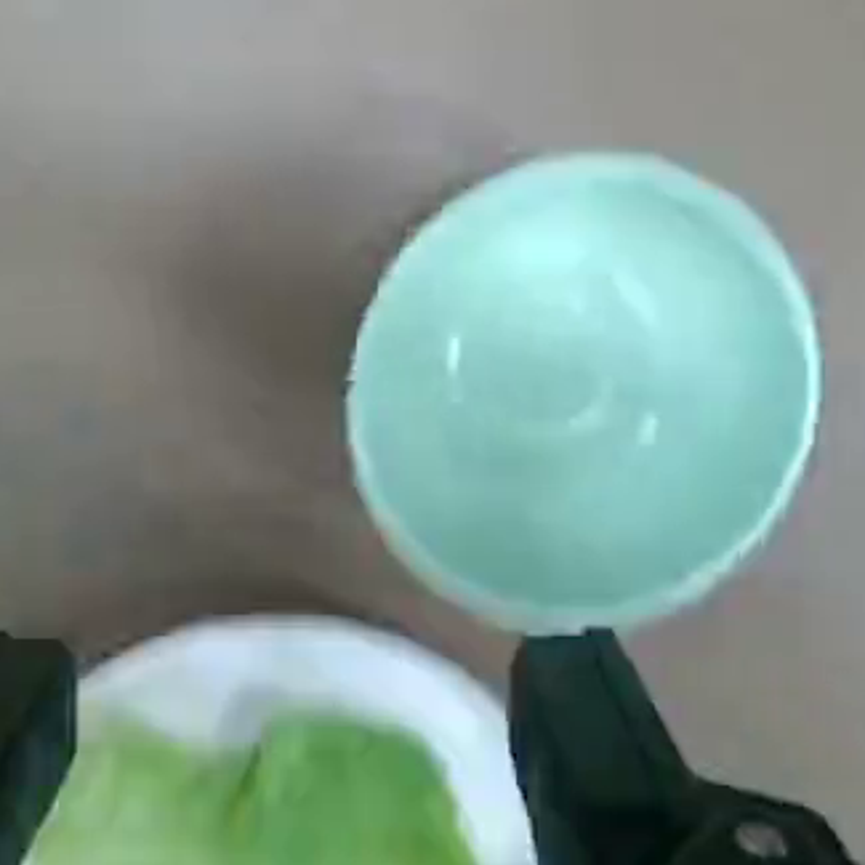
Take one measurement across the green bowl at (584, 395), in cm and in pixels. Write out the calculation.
Actual size ≈ 12.2 cm
Edges: (349, 393), (818, 393)
Size in the image = 818 - 349 = 469 px
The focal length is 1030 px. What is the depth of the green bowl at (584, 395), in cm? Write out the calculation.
Distance = focal length * actual size / size in the image = 1030 * 12.2 / 469 = 26.8 cm
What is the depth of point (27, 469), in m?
0.302
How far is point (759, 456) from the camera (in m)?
0.277
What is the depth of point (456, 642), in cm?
32.1
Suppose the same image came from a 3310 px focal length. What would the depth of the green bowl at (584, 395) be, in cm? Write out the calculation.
Distance = focal length * actual size / size in the image = 3310 * 12.2 / 469 = 86.1 cm
